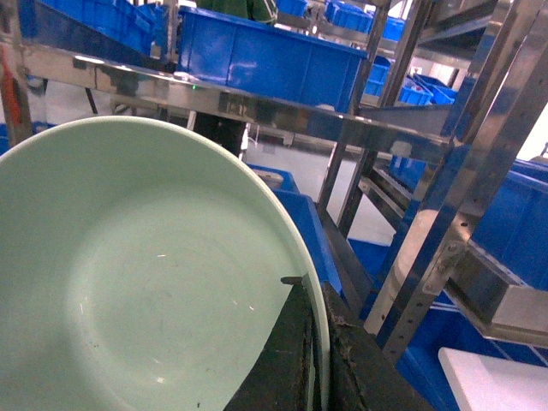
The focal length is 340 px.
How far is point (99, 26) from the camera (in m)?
0.851
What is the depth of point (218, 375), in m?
0.119
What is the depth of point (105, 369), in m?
0.130
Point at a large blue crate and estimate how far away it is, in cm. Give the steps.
Position in the image: (255, 57)
Edges: (182, 38), (353, 83)
Size in pixels = √((353 − 182)² + (83 − 38)²) = 177 px
Physical size ≈ 42.9 cm
Depth = focal length × physical size ÷ size in pixels = 340 × 42.9 ÷ 177 = 82.4 cm
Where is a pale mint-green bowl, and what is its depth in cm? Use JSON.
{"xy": [147, 248], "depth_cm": 12.9}
